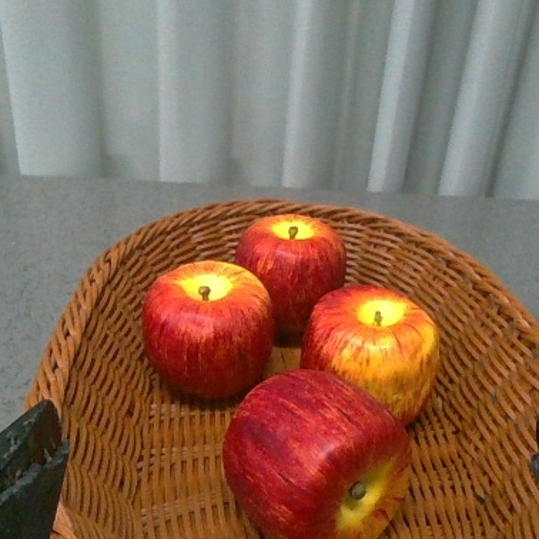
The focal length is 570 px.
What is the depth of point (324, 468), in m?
0.19
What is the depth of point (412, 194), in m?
0.65
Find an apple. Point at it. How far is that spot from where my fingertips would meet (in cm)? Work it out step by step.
Where the fingertips would meet: pixel (288, 409), depth ≈ 10.2 cm
Apple: pixel (370, 337), depth ≈ 25.9 cm
Forward = object depth - fingertip depth = 25.9 - 10.2 = 15.7 cm
Right of the fingertips ≈ 5.1 cm
Down from the fingertips ≈ 0.0 cm
Straight-line distance = sqrt(forward^2 + right^2 + down^2) = sqrt(15.7^2 + 5.1^2 + 0.0^2) = 16.5 cm
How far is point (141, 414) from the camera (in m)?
0.30
